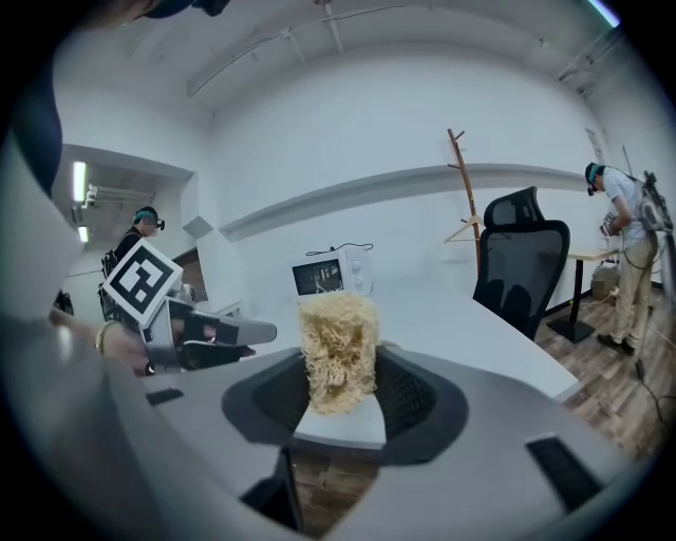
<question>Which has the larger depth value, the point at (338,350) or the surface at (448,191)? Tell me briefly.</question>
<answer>The surface at (448,191).</answer>
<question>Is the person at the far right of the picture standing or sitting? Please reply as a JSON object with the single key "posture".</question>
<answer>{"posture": "standing"}</answer>
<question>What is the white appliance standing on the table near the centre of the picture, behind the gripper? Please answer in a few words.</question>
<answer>A microwave oven.</answer>
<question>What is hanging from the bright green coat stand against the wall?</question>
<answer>The coat stand is brown, not green; a hanger hangs from it.</answer>
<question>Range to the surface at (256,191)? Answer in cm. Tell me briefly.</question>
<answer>About 122.5 cm from the camera.</answer>
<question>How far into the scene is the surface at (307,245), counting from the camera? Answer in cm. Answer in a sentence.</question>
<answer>I'd say 133.6 cm.</answer>
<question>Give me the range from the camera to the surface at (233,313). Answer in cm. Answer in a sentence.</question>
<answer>Its depth is about 131.5 cm.</answer>
